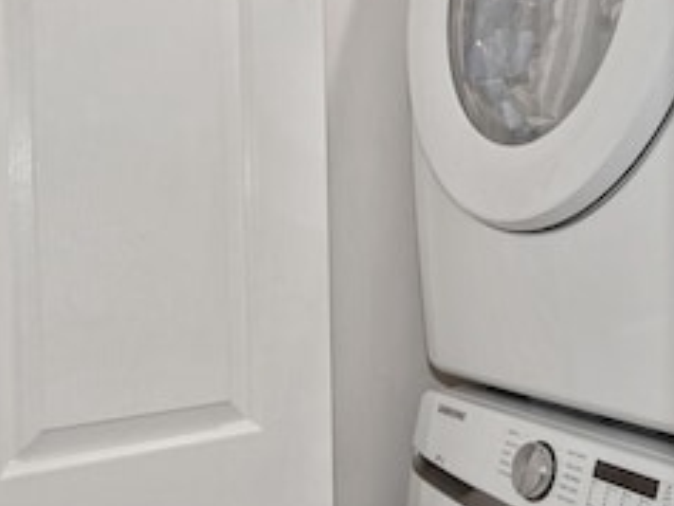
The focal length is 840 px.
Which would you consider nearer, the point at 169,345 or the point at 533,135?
the point at 533,135

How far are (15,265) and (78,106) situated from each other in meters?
0.20

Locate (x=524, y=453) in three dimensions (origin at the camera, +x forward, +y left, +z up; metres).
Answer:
(0.94, -0.22, -0.23)

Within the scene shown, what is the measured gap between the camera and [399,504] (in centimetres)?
143

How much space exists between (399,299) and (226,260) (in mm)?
384

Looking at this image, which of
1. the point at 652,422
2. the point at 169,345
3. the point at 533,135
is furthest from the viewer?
the point at 169,345

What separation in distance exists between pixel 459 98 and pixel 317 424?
0.52 m

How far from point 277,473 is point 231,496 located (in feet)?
0.24

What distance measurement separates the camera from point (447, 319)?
3.74 ft

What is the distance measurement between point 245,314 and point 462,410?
1.07ft

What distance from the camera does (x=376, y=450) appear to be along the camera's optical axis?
1.41m

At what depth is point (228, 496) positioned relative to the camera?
3.82ft

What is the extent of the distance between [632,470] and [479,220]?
36 centimetres

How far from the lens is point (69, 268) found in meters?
1.05

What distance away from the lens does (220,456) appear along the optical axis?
1.16 metres

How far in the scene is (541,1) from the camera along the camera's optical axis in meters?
0.96

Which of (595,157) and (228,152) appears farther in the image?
(228,152)

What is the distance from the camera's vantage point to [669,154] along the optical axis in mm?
736

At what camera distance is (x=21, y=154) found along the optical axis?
1.02m

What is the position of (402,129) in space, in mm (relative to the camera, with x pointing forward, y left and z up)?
(1443, -119, 214)

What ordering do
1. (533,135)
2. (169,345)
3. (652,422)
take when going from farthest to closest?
(169,345) → (533,135) → (652,422)

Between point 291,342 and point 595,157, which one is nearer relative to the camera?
point 595,157

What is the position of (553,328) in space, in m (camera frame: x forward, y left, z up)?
(0.91, -0.24, -0.08)
